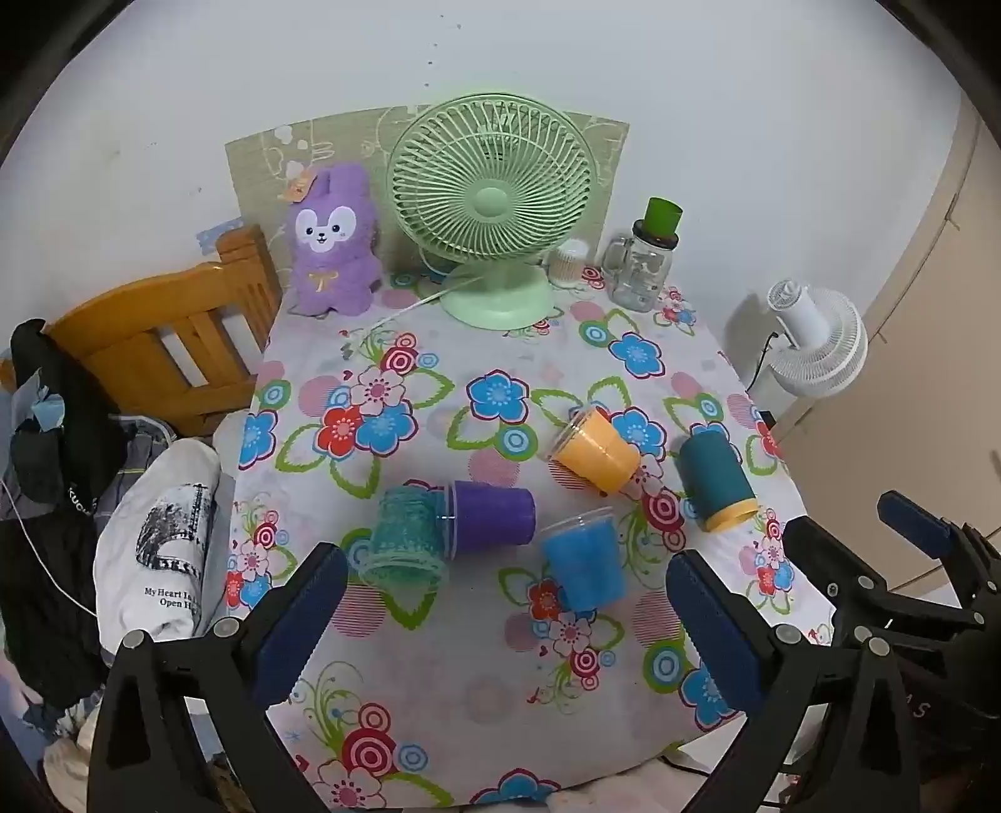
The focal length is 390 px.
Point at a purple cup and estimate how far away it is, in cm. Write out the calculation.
Pixel: (481, 518)
Edges: (481, 482), (493, 547)
Size in the image = √((493 − 481)² + (547 − 482)²) = 66 px
Real size ≈ 5.7 cm
Distance = focal length × real size ÷ size in the image = 390 × 5.7 ÷ 66 = 33.7 cm
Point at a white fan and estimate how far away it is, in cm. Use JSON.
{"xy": [821, 323], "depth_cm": 60.5}
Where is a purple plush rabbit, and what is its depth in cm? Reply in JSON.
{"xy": [335, 266], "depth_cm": 45.4}
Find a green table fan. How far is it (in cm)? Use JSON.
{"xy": [492, 176], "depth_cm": 30.2}
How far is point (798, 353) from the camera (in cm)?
67.4
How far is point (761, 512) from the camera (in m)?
0.400
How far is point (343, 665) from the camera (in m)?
0.282
